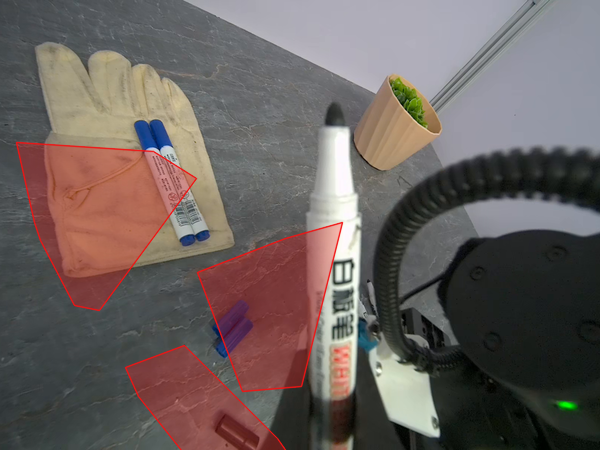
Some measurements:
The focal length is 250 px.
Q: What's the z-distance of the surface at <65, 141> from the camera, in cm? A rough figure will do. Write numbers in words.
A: Twenty-five centimetres.
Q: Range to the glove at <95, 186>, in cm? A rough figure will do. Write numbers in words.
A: Twenty-five centimetres.
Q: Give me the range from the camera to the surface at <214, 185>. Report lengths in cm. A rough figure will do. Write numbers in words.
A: Thirty-one centimetres.
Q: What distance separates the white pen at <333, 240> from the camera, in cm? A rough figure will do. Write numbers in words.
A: Five centimetres.
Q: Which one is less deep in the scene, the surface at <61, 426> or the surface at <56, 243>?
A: The surface at <61, 426>.
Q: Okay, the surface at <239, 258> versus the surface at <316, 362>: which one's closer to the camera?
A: The surface at <316, 362>.
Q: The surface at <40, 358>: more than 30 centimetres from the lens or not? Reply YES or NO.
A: NO.
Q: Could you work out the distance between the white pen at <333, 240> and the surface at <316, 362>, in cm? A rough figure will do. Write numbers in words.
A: Three centimetres.
